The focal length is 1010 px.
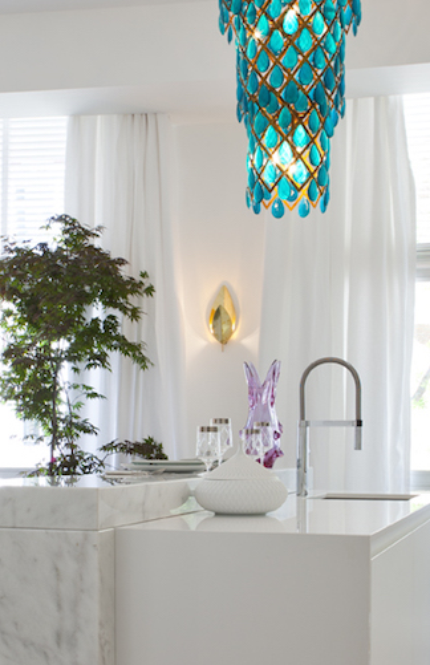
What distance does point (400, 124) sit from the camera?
506 centimetres

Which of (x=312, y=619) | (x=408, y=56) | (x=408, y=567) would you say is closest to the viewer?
(x=312, y=619)

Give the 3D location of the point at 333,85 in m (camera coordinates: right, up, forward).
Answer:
(0.32, 0.66, 2.73)

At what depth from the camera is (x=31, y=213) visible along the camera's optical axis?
5.54 meters

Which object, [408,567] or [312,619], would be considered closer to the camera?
[312,619]

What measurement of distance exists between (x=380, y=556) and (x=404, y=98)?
3.44 m

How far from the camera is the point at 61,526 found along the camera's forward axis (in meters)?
2.20

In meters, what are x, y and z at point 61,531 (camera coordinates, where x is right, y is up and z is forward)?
(-0.34, -0.44, 2.20)

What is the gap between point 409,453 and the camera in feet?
16.2

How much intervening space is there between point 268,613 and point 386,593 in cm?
34

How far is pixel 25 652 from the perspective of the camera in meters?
2.22

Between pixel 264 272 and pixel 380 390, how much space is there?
827 millimetres

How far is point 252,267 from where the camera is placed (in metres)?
5.31

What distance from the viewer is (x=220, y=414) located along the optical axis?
17.6ft

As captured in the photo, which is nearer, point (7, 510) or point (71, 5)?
point (7, 510)

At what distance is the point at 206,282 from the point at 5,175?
1.28 m

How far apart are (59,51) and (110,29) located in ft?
0.87

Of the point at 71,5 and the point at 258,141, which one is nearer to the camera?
the point at 258,141

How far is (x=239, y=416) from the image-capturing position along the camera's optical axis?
17.6 ft

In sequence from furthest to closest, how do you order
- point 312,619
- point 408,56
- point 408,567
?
point 408,56, point 408,567, point 312,619

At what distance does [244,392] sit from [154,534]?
3057 millimetres

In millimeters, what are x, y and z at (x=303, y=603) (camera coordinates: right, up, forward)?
(185, -569, 2102)

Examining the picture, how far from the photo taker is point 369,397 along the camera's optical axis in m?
4.96
